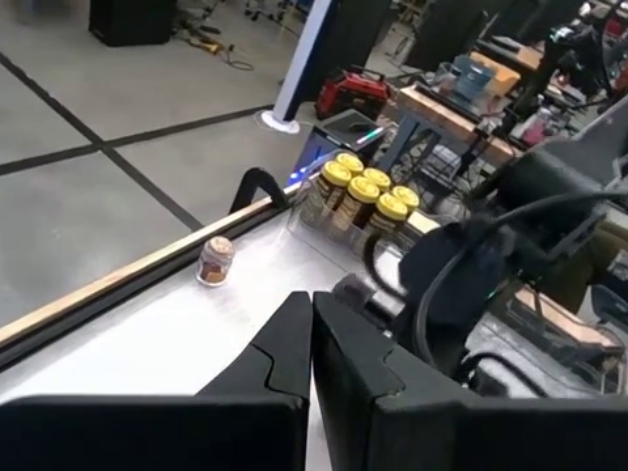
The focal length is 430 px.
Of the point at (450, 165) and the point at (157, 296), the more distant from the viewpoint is the point at (450, 165).
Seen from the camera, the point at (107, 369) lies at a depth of 0.41 m.
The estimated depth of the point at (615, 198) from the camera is 0.32 m.
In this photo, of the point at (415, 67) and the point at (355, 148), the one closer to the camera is the point at (355, 148).
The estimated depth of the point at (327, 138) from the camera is 1.94 m.
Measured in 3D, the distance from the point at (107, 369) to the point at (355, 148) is 1.65 m.
